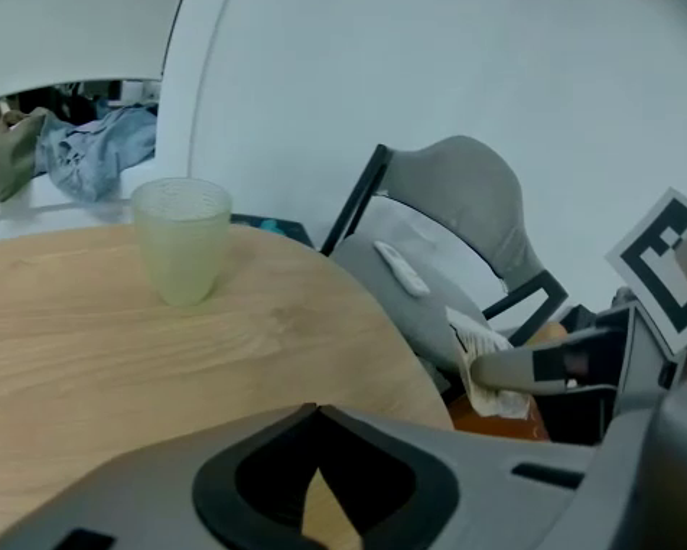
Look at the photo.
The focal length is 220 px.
**Question:** If I drew a straight line from the spot at pixel (374, 306) to the cup at pixel (182, 240), how long would it be?
**Answer:** about 24.1cm

**Question:** What's the range from the camera to the cup at pixel (182, 240)?
**Answer:** about 13.1cm

**Question:** Which is closer to where the photo was taken from, the spot at pixel (166, 332) or the spot at pixel (374, 306)?
**Answer:** the spot at pixel (166, 332)

